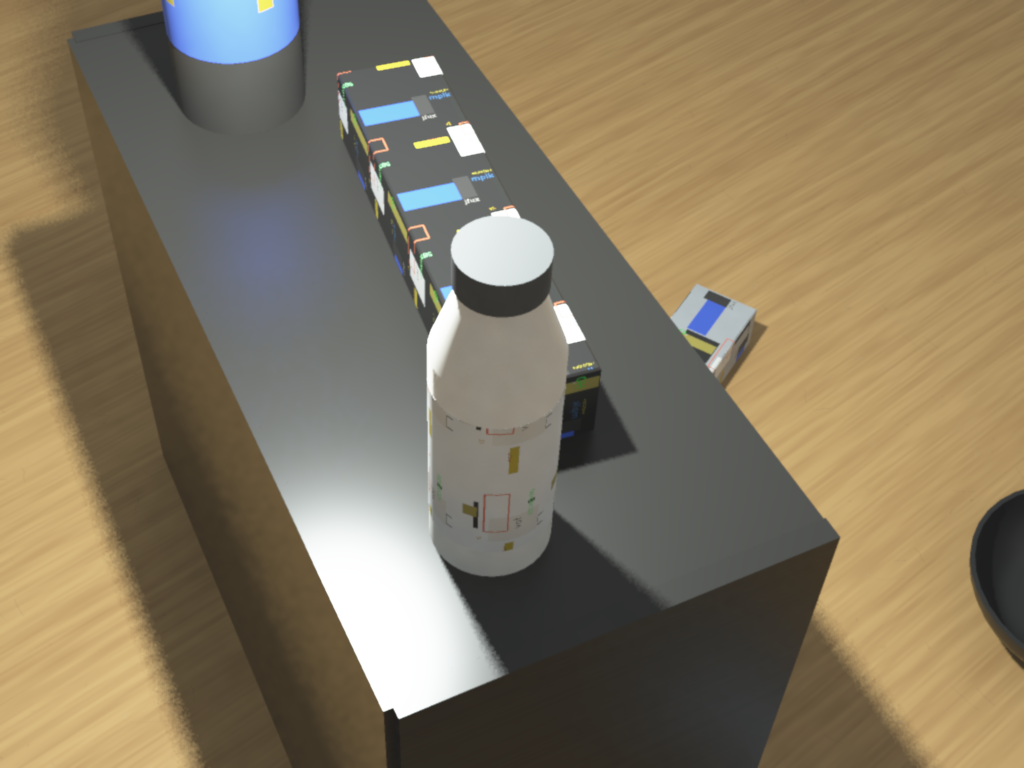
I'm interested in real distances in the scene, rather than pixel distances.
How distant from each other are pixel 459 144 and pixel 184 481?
1.162 feet

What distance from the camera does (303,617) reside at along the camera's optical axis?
1.880ft

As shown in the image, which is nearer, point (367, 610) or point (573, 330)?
point (367, 610)

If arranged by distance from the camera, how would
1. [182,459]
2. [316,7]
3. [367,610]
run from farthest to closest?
[182,459], [316,7], [367,610]

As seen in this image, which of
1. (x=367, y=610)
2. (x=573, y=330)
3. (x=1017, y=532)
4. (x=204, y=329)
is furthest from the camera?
(x=1017, y=532)

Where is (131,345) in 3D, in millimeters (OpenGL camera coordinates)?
(-271, 27, -1017)

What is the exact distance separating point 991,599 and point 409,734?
1.725 feet

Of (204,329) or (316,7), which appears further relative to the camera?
(316,7)

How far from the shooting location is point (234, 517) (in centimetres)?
68.5

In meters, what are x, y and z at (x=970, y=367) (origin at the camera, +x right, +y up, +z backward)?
(0.332, 0.012, -1.034)

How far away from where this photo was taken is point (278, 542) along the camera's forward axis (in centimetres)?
57.2

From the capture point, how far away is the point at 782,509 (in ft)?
1.736

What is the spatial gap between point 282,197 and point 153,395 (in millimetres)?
287

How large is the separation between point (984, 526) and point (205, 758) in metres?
0.490

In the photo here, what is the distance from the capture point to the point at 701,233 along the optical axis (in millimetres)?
1119

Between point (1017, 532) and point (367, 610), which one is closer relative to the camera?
point (367, 610)

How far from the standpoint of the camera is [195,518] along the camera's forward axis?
87.7cm

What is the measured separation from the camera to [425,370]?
56.8cm

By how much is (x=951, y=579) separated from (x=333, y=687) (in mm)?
497

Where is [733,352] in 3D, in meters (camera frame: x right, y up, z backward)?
(0.156, 0.022, -1.006)

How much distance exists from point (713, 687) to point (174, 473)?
46.1cm

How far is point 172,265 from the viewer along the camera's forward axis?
605 millimetres

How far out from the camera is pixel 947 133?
1.214 metres
